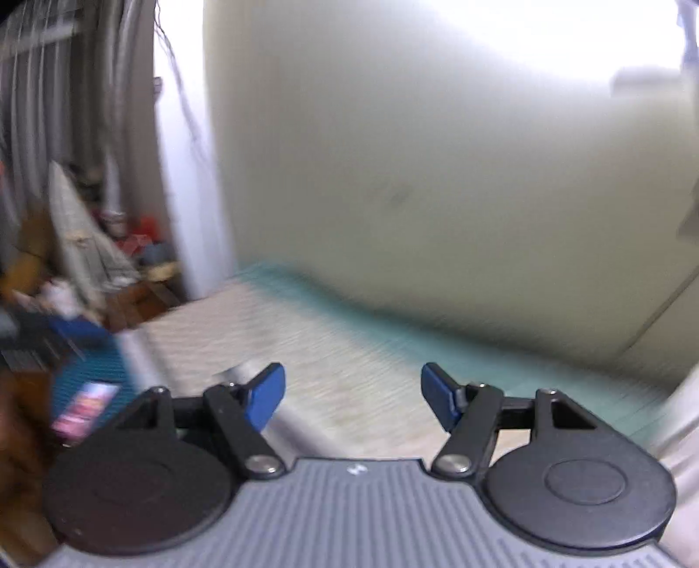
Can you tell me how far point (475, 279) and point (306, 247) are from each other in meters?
0.37

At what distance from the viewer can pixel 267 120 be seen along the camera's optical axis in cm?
63.2

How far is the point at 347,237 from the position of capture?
23.89 inches

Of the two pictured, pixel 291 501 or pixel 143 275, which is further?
pixel 143 275

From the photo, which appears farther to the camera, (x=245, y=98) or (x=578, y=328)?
(x=245, y=98)

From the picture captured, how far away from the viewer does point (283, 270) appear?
0.76 metres

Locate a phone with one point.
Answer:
(83, 411)

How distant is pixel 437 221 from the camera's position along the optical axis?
479 millimetres

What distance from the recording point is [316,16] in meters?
0.46

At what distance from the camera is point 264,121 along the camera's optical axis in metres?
0.64

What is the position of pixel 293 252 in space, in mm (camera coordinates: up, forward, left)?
(95, 714, 145)

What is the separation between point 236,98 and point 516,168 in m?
0.68

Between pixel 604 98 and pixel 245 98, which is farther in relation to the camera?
pixel 245 98

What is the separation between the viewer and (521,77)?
0.31 metres

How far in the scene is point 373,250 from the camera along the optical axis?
578 mm

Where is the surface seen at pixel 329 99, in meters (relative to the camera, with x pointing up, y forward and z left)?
(0.360, 0.522, 0.053)

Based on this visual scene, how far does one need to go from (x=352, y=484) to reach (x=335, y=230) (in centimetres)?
58.9

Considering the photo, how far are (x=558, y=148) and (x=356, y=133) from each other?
33.4 centimetres
